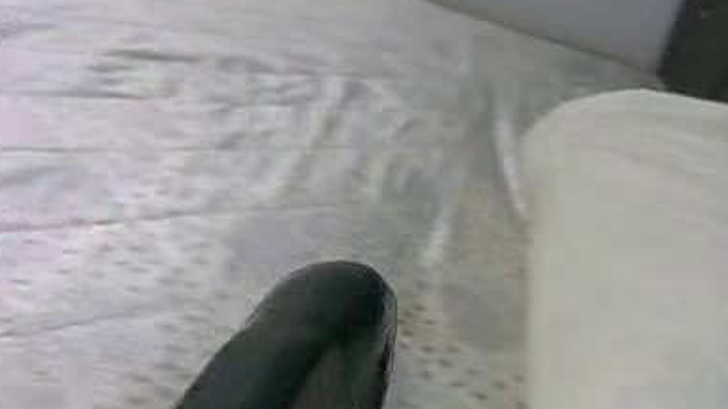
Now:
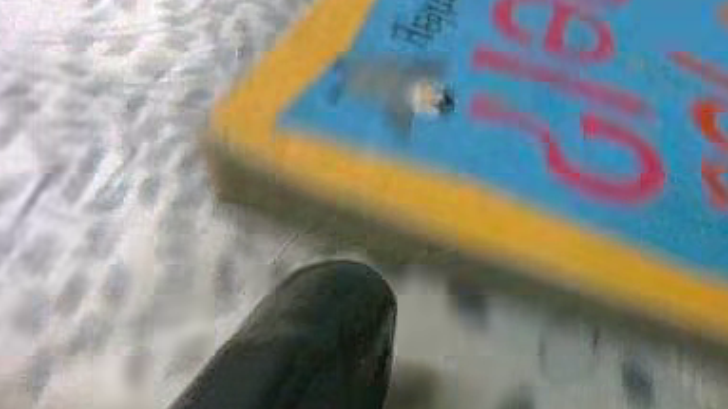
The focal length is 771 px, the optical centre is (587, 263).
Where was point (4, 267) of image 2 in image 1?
out of view
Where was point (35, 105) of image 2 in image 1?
out of view
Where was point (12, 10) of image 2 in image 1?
out of view
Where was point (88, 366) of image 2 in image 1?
out of view
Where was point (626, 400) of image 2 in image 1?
out of view
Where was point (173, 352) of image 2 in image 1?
out of view
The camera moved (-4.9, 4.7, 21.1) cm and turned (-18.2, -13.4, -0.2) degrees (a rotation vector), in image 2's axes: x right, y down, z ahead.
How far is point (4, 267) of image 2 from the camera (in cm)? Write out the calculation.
In image 1: out of view, so can't triangulate
Depth ≈ 10.9 cm
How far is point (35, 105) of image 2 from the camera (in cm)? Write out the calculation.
In image 1: out of view, so can't triangulate
Depth ≈ 12.9 cm
